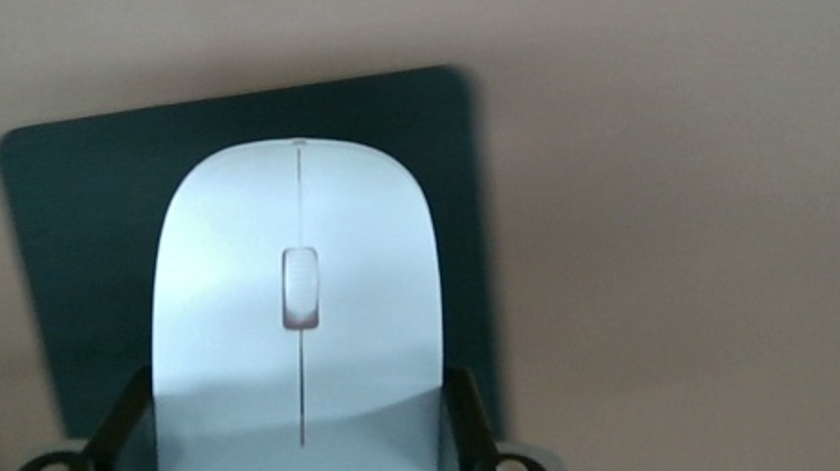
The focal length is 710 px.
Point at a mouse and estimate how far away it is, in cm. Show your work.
Location: (298, 336)
Endpoints: (153, 351), (441, 351)
Span in pixels = 441 - 153 = 288 px
Real span ≈ 5.7 cm
Distance = focal length * real span / span in pixels = 710 * 5.7 / 288 = 14.1 cm
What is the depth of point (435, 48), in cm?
24.3
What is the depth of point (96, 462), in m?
0.119
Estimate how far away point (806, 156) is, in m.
0.261
